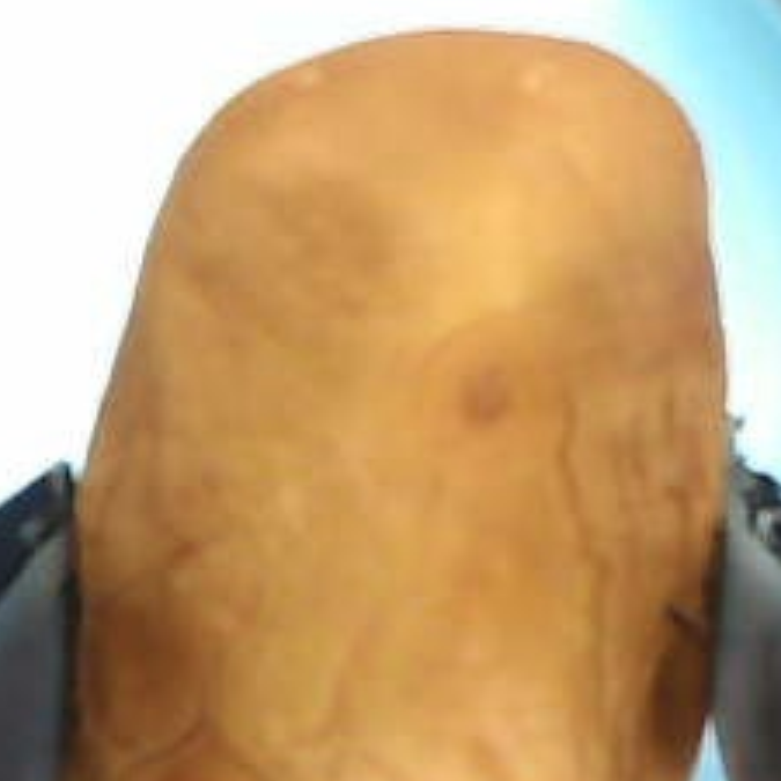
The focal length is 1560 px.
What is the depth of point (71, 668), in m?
0.117
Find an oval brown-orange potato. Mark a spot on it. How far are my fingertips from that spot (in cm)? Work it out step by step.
Where the fingertips would meet: pixel (394, 505), depth ~ 13.4 cm
Oval brown-orange potato: pixel (404, 501), depth ~ 10.7 cm
Ahead = object depth - fingertip depth = 10.7 - 13.4 = -2.7 cm
Right of the fingertips ~ 0.1 cm
Down from the fingertips ~ -0.5 cm
Straight-line distance = sqrt(ahead**2 + right**2 + down**2) = sqrt((-2.7)**2 + 0.1**2 + (-0.5)**2) = 2.7 cm
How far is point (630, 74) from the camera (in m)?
0.130
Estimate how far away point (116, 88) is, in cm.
27.0
